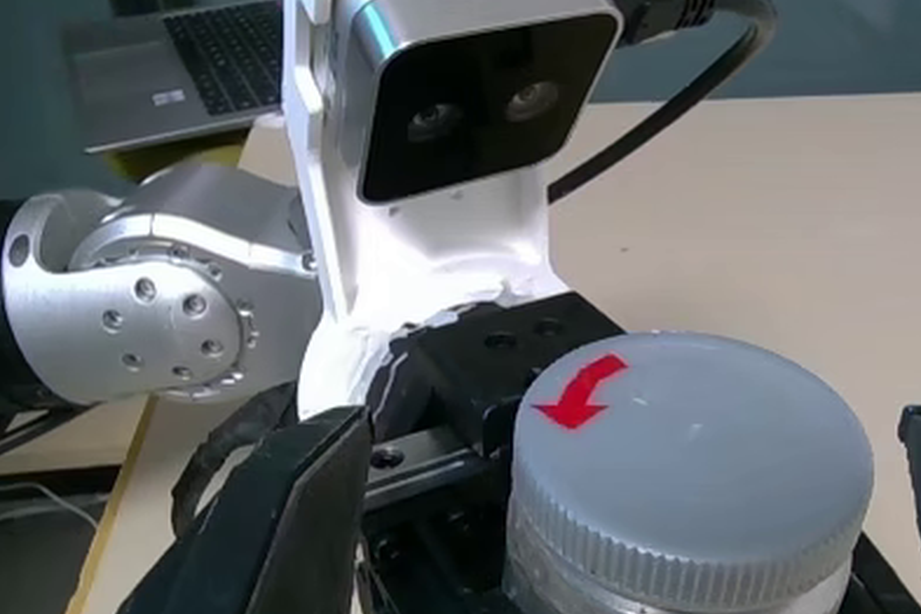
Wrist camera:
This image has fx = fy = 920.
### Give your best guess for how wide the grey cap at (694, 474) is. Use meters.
Around 0.048 m across.

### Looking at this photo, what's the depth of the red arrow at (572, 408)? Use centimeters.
Close to 13.2 cm.

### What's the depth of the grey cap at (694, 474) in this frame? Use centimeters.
Around 12.2 cm.

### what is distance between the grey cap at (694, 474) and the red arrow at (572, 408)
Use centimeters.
~2.1 cm

